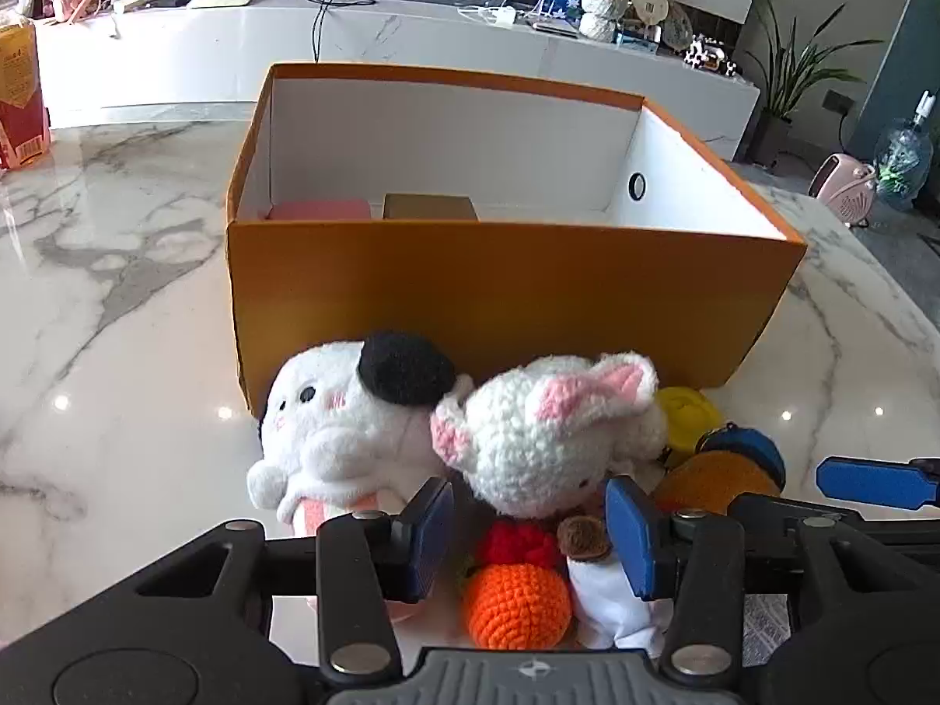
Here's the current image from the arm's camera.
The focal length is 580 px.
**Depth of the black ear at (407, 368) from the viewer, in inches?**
8.1 in

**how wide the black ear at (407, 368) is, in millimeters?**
36 mm

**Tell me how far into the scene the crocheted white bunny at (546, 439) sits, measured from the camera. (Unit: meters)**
0.182 m

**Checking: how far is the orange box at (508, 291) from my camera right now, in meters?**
0.260 m

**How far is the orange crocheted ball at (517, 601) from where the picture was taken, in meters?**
0.197 m

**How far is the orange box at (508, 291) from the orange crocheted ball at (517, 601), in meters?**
0.133 m

